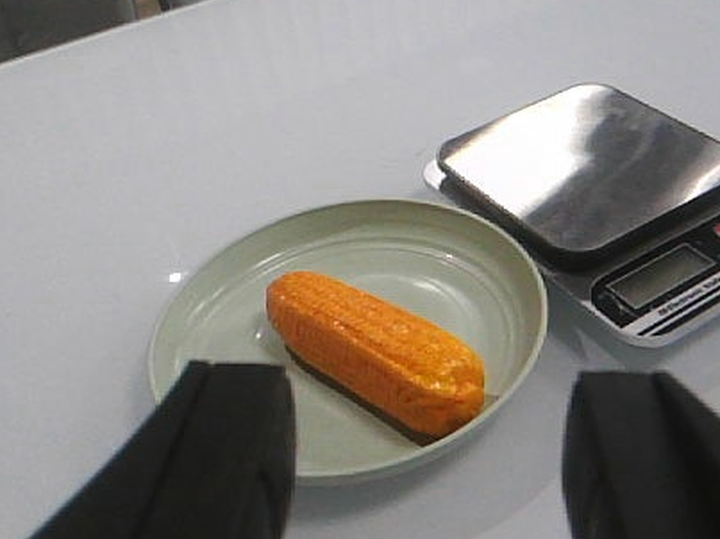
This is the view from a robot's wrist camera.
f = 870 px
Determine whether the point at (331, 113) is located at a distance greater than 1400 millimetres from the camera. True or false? false
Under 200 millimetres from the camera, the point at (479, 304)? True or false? false
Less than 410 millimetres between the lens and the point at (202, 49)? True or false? false
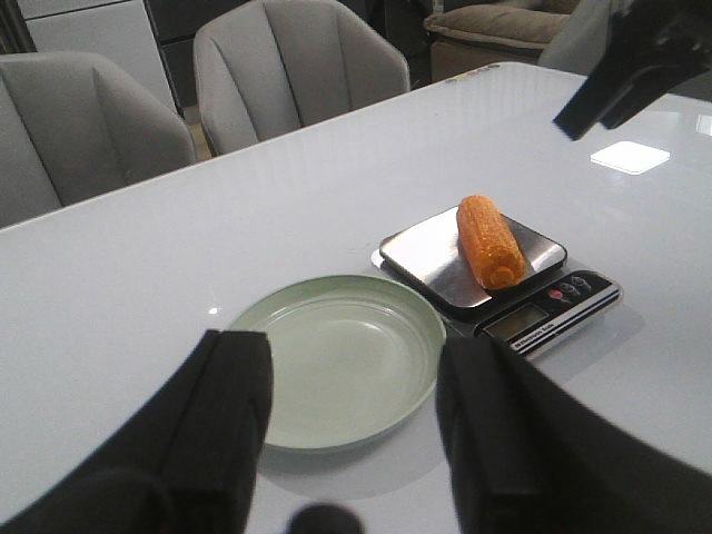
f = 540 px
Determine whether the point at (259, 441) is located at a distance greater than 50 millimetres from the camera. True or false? true
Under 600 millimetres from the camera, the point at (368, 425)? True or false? true
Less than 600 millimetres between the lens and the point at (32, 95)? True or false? false
